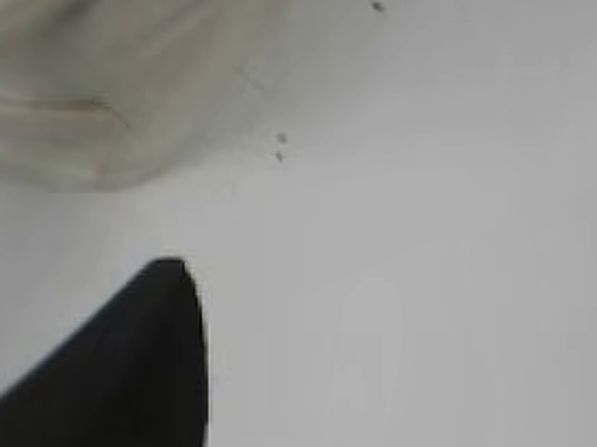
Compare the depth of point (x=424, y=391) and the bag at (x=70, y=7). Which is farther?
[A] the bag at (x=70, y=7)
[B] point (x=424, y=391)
B

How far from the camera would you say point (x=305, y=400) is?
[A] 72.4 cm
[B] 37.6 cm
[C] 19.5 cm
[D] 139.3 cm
B

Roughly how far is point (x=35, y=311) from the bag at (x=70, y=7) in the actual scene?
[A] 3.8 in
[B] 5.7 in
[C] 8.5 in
B

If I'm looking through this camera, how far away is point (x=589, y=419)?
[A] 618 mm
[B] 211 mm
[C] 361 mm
C

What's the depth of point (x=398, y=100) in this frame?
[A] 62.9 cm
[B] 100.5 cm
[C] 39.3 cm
C

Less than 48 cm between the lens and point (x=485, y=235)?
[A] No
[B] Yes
B

